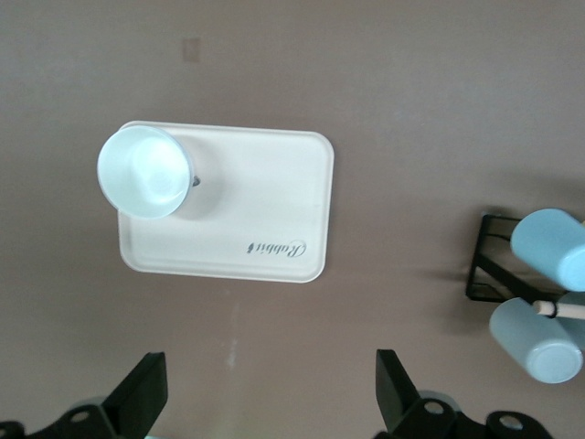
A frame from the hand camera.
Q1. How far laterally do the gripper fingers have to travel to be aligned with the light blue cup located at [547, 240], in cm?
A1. Right by 29.0 cm.

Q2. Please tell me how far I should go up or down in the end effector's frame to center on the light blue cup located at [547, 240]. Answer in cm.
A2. Up by 2.4 cm.

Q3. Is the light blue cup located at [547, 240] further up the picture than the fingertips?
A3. Yes.

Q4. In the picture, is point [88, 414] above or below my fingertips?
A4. Below.

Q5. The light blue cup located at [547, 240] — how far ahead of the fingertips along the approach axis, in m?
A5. ~0.230 m.

